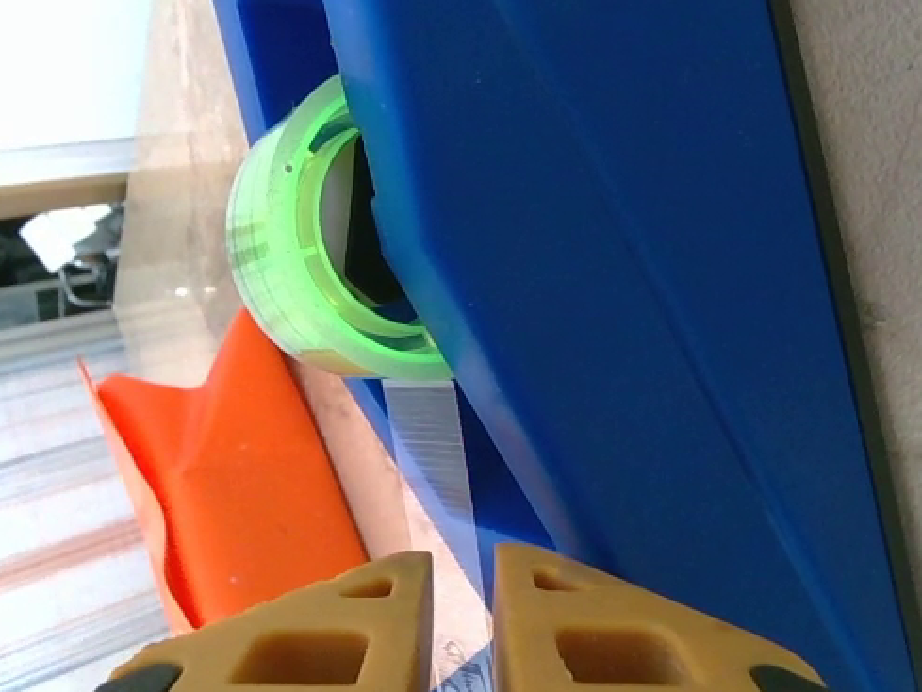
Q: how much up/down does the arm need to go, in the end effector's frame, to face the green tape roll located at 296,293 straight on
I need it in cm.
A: up: 3.4 centimeters
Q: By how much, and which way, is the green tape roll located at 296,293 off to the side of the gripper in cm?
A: left: 2.1 centimeters
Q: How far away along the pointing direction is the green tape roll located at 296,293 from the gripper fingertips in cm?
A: 1.2 centimeters
